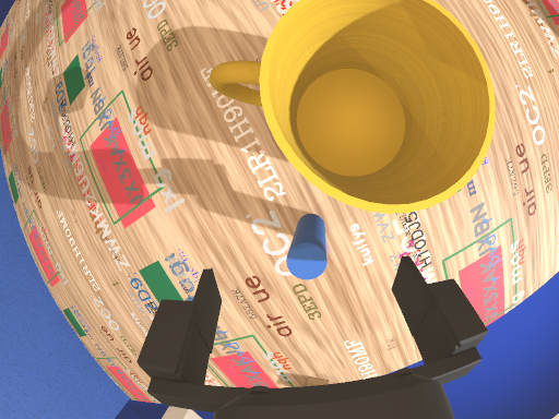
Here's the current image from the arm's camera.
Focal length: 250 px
<question>Using depth, how far is the mug located at (x=372, y=99) from pixel (x=494, y=296)?</question>
<answer>228 mm</answer>
<question>Is the distance from the camera to the mug located at (x=372, y=99) greater than the distance to the cylinder located at (x=308, y=248)? (yes/no)</question>
<answer>Yes</answer>
<question>From where this photo was taken, how far away is pixel (x=455, y=45)?</question>
<answer>64 mm</answer>
<question>Please estimate how far pixel (x=326, y=135) lies from the cylinder located at (x=308, y=248).</question>
<answer>86 mm</answer>
<question>For this image, determine the depth of pixel (x=62, y=147).</question>
<answer>216 mm</answer>
<question>How far does pixel (x=455, y=45) sit from pixel (x=62, y=147)?</question>
<answer>372 mm</answer>
<question>depth from camera for pixel (x=494, y=296)</question>
<answer>174 mm</answer>
